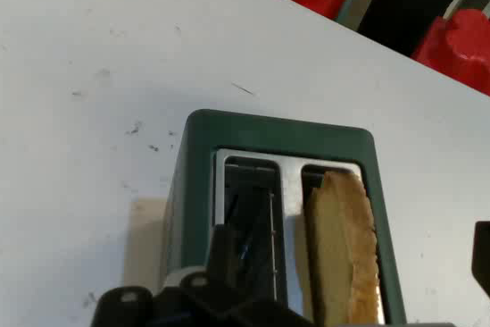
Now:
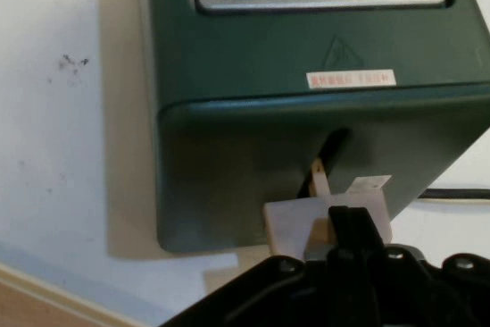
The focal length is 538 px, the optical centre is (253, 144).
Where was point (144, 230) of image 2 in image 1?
out of view
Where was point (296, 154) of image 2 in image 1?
out of view
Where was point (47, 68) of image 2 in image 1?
[74, 304]
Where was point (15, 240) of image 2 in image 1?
out of view
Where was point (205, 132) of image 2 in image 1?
out of view
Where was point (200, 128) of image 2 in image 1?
out of view
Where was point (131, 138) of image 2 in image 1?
out of view
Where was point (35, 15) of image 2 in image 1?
[72, 250]
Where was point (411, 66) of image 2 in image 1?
out of view
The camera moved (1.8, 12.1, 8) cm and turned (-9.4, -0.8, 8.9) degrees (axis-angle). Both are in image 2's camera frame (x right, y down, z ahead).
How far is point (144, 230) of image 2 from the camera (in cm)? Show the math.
In image 1: out of view, so can't triangulate
Depth ≈ 31.3 cm
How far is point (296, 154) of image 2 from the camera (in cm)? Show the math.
In image 1: out of view, so can't triangulate
Depth ≈ 19.8 cm
